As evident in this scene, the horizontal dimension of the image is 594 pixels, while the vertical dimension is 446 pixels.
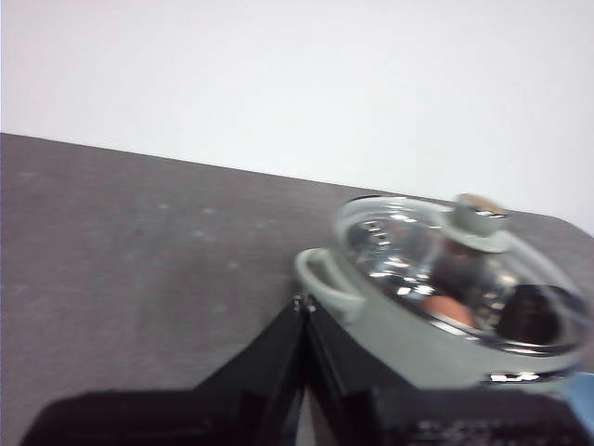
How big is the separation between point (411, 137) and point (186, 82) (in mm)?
469

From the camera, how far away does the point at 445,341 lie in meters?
0.295

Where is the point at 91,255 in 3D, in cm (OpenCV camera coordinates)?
(-23.7, 3.6, 47.3)

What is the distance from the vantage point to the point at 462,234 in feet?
1.189

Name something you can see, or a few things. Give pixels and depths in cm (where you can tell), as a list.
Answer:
- steamer (399, 345): 30.8 cm
- lid (436, 265)
- brown egg (450, 309)

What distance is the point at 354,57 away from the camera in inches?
30.64

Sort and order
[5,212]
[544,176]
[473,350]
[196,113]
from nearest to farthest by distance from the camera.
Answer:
[473,350] → [5,212] → [196,113] → [544,176]

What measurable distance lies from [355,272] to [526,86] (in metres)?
0.778

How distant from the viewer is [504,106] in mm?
908

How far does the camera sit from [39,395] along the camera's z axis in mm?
312

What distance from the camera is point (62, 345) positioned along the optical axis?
356 millimetres

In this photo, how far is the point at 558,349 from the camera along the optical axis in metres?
0.317

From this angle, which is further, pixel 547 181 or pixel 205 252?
pixel 547 181

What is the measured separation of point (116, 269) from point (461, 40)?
0.729 metres

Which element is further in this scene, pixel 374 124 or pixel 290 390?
pixel 374 124

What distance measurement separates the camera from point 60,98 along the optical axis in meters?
0.689

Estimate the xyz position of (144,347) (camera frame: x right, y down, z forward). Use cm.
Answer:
(-14.3, 11.1, 37.8)

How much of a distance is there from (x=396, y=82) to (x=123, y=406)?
850 mm
